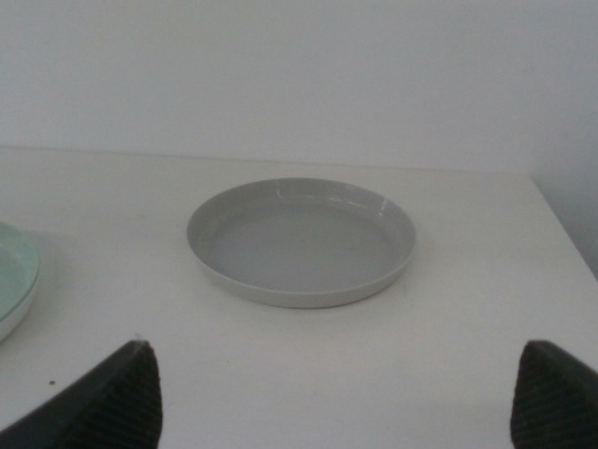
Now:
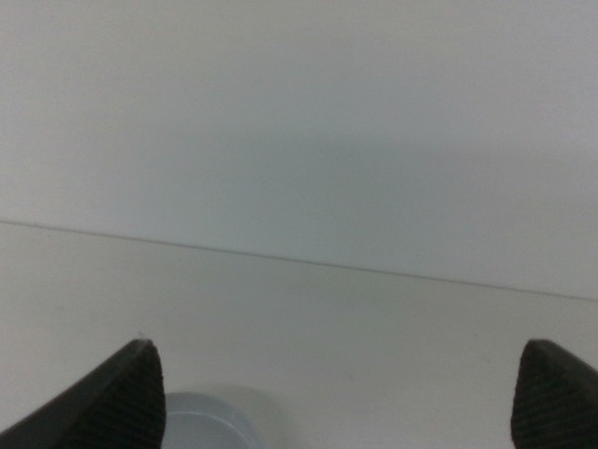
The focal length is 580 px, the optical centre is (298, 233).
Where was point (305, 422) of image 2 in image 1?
[76, 245]
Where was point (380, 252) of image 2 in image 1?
[177, 130]
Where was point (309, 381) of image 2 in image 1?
[87, 220]
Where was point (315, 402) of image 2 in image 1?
[92, 232]
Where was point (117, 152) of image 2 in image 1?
out of view
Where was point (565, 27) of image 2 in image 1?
out of view
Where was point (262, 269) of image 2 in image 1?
[49, 154]
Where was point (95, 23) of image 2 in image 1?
out of view
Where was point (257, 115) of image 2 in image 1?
out of view
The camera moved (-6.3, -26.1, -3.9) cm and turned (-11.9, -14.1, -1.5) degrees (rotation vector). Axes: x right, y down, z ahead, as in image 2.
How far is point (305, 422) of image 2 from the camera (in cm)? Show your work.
Same point in image 1: (76, 245)
Lens distortion: small
Without the rotation = (76, 245) rotated by (11.9, 14.1, 1.5) degrees = (228, 122)
Shift in y = 122 - 422 = -300 px
Pixels from centre = 122 - 233 = -111 px
Depth = (focal length × move down - pixels from centre × move ahead) / shift = (580 × (-26.1) - (-111) × (-3.9)) / (-300) = (-15138 - 432.9) / (-300) = -15570.9 / (-300) = 51.9 cm
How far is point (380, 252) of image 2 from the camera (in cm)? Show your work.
Same point in image 1: (177, 130)
Lens distortion: small
Without the rotation = (177, 130) rotated by (11.9, 14.1, 1.5) degrees = (324, 1)
Shift in y = 1 - 252 = -251 px
Pixels from centre = 1 - 233 = -232 px
Depth = (focal length × move down - pixels from centre × move ahead) / shift = (580 × (-26.1) - (-232) × (-3.9)) / (-251) = (-15138 - 904.8) / (-251) = -16042.8 / (-251) = 63.9 cm
